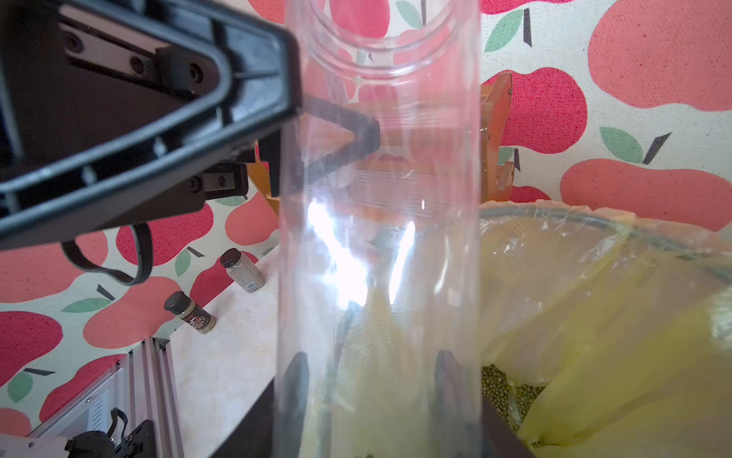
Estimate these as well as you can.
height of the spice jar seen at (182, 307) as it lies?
10.5cm
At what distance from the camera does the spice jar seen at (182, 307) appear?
53.3cm
